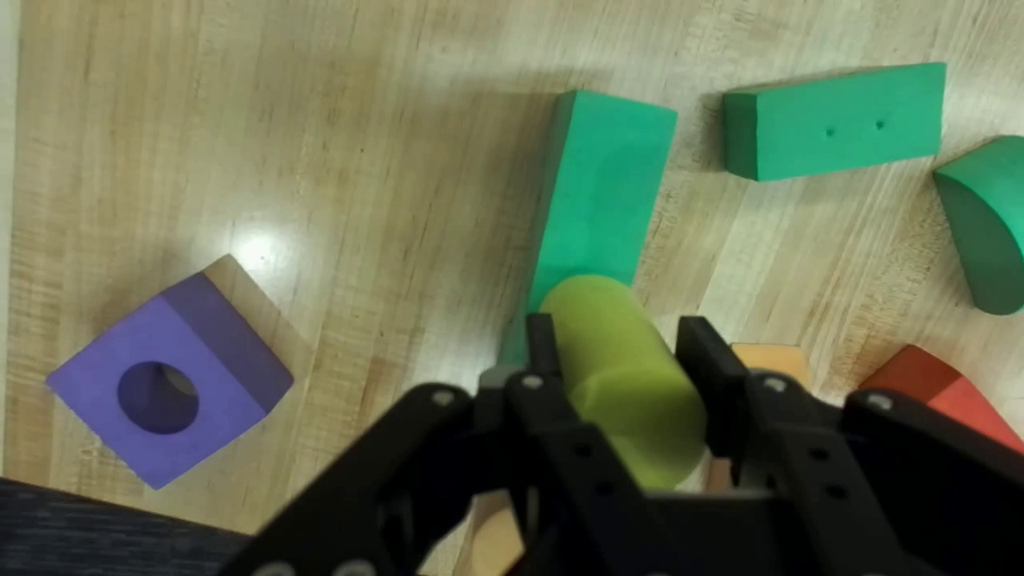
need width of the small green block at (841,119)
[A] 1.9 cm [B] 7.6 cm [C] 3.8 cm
C
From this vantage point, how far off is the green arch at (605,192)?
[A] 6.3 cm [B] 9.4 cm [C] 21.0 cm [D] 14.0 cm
C
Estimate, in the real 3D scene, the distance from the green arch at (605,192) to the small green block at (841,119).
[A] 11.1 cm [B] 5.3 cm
A
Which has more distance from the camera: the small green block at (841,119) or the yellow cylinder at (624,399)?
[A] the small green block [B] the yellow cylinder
A
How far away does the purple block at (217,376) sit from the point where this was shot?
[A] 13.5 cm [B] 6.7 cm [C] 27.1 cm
C
